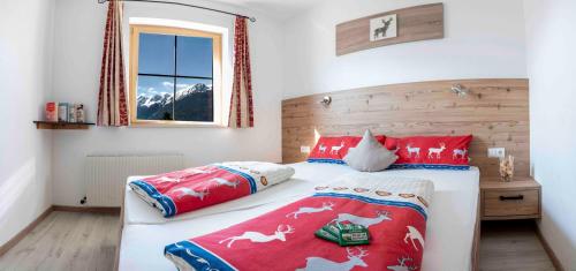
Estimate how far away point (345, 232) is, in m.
0.842
